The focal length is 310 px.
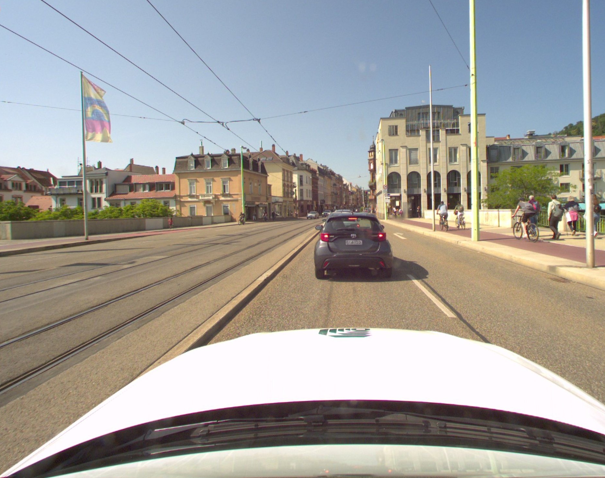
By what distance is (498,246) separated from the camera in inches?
399

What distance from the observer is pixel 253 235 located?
67.8 feet

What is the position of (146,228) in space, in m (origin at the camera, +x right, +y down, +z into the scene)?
(-14.64, -1.14, 32.02)

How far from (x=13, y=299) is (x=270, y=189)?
56.5 m

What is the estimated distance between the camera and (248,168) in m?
51.6

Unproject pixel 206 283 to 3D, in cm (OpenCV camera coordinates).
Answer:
(-192, 87, 679)

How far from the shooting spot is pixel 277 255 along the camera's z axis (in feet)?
34.8

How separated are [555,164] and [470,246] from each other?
41756mm

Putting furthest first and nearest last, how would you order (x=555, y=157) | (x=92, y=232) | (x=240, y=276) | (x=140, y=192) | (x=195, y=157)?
(x=140, y=192) → (x=195, y=157) → (x=555, y=157) → (x=92, y=232) → (x=240, y=276)

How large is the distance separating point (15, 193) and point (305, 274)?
323 ft

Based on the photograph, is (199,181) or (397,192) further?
(199,181)

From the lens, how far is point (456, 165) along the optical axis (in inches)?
1649

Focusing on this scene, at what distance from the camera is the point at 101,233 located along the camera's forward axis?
27165 mm

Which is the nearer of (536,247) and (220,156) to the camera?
(536,247)

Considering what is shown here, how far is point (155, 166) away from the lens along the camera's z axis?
265ft

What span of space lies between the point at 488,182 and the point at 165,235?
41.7m

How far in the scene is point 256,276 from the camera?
286 inches

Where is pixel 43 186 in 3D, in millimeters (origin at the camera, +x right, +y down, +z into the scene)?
(-64801, -13707, 87074)

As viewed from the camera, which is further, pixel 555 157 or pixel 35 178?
pixel 35 178

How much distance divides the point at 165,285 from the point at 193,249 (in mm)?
6982

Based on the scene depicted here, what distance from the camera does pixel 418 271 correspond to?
751 centimetres

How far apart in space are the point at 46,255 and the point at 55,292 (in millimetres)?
10222

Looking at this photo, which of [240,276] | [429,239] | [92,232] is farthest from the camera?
[92,232]
